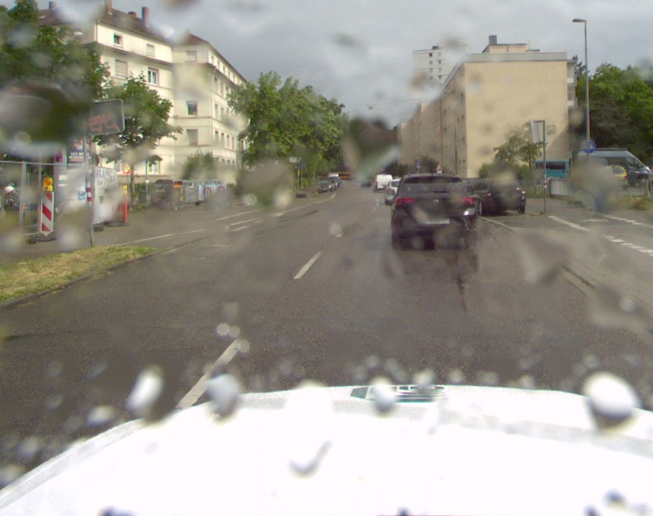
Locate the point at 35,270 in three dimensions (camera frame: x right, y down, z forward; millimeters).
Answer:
(-4692, 123, 10109)

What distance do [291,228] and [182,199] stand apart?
2022 cm

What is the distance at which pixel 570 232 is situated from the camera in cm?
1344

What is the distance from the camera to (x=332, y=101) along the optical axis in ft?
247

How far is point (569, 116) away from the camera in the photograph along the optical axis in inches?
2544

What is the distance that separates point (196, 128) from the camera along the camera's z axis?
203 feet

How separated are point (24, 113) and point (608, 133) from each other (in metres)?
58.0

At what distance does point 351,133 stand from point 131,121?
43.6 meters

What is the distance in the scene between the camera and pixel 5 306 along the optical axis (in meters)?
7.98

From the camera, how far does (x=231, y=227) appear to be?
63.3 feet

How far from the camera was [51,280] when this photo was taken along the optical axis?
30.7 feet

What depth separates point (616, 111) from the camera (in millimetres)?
61190

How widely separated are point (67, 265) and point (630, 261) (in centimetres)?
934

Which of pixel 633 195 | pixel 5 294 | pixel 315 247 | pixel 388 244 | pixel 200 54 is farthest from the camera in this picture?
pixel 200 54

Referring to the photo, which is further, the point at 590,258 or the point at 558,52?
the point at 558,52

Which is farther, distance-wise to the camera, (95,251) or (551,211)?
(551,211)

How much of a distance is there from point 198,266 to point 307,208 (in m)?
18.1

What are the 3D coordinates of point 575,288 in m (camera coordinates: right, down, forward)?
(3.04, 0.36, 6.81)

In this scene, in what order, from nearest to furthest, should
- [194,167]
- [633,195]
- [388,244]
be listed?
[388,244], [633,195], [194,167]

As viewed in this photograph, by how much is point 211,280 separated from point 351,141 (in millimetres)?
68270

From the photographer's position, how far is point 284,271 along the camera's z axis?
31.3 feet

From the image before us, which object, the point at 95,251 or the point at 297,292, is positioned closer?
the point at 297,292

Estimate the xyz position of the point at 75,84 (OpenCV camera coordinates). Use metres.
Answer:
(-10.59, -7.39, 24.92)
